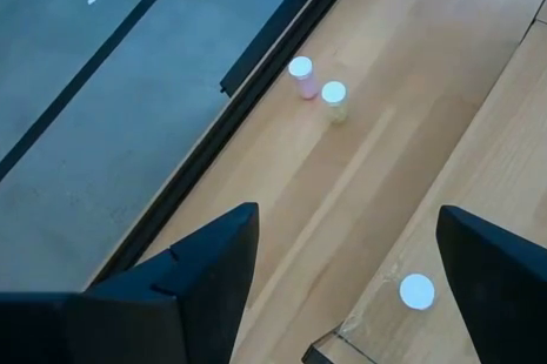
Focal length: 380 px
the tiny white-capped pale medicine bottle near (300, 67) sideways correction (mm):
left 28
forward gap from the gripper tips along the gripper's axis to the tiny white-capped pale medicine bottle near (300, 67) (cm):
35.1
